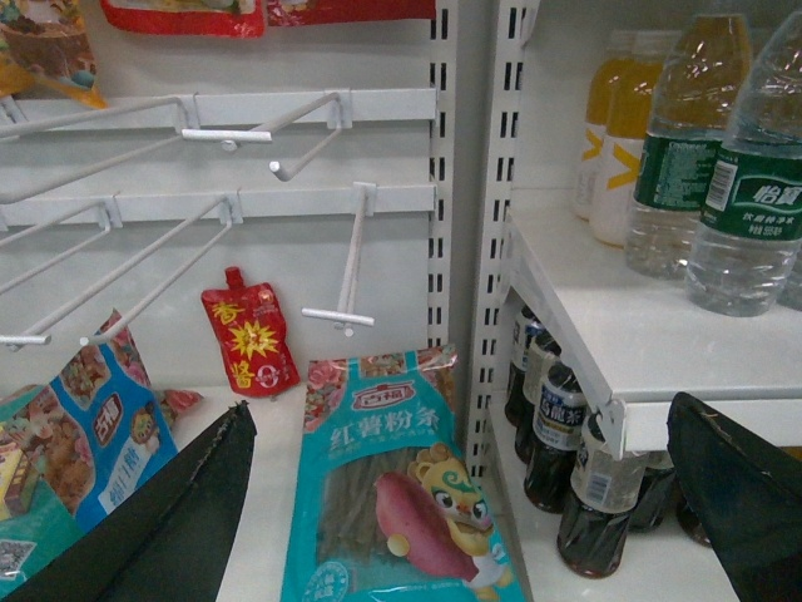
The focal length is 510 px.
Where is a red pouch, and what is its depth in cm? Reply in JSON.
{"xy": [246, 319], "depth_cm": 62.7}
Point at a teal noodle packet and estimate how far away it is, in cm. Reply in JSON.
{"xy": [394, 523], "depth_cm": 44.4}
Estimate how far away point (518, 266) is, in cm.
53.3
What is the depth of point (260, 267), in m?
0.608
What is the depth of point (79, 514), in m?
0.359
